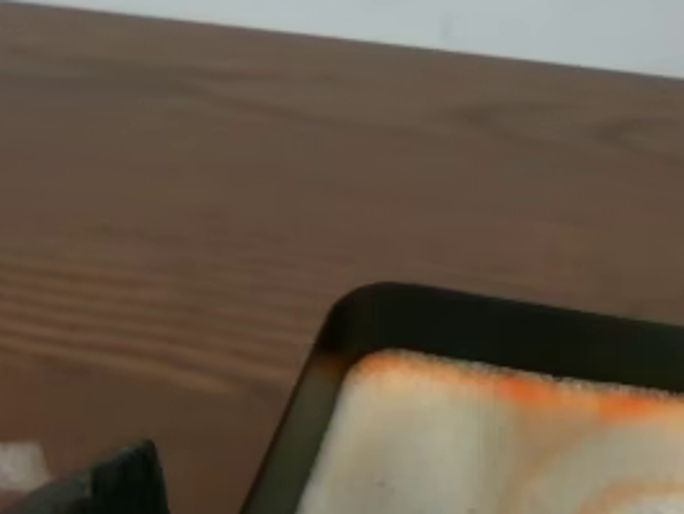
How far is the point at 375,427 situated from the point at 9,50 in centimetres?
41.2

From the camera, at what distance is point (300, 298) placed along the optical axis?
379 mm

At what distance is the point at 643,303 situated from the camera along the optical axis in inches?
14.66

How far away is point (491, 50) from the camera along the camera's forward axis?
591 mm

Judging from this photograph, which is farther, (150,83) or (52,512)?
(150,83)

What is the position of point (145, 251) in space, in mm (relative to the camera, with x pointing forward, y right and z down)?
(408, -87, -3)

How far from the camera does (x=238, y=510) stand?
0.955 feet

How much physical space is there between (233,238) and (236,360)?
0.083m

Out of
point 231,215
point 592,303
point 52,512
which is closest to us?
point 52,512

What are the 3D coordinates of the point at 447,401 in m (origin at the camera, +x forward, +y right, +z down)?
(0.314, 0.040, 0.053)

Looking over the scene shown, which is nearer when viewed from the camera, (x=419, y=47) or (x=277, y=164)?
(x=277, y=164)

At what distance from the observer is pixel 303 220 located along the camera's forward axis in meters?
0.427

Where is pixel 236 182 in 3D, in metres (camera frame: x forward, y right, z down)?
(0.456, -0.053, -0.040)

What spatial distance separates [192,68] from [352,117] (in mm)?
121

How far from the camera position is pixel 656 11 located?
545 mm

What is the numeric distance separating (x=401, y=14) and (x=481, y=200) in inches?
8.25

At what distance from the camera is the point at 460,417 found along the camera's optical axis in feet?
1.011

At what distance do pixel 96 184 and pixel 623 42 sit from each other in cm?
35.7

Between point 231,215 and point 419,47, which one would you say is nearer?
point 231,215

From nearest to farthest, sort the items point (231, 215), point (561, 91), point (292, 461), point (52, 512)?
point (52, 512), point (292, 461), point (231, 215), point (561, 91)

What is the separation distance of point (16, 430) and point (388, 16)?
1.263 feet

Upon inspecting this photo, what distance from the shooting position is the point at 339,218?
429 millimetres

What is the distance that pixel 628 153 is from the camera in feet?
1.586
